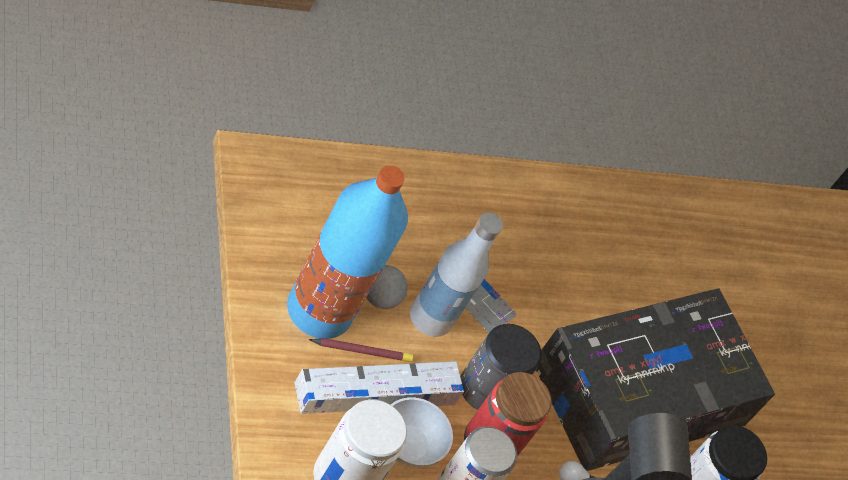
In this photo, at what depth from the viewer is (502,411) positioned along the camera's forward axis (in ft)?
8.32

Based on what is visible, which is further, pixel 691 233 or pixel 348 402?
pixel 691 233

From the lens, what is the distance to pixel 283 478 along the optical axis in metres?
2.53

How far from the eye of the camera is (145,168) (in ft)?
12.55

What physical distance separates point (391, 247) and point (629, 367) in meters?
0.38

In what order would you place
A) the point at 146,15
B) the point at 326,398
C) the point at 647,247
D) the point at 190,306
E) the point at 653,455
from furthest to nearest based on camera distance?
the point at 146,15 → the point at 190,306 → the point at 647,247 → the point at 326,398 → the point at 653,455

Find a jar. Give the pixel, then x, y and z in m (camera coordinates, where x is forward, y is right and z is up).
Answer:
(730,456), at (2.577, 0.377, -0.266)

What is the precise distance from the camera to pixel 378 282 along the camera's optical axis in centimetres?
266.5

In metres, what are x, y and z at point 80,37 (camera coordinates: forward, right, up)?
(3.936, -0.645, 0.380)

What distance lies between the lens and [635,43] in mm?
4374

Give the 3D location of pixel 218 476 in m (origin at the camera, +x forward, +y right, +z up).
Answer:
(3.541, -0.347, -0.399)

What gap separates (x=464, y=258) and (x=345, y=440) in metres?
0.29

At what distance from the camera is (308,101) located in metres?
4.02

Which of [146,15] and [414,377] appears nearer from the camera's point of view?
[414,377]

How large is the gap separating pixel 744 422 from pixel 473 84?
5.061 ft

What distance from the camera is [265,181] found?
9.041ft

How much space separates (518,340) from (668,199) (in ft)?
1.48

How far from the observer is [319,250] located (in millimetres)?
2541
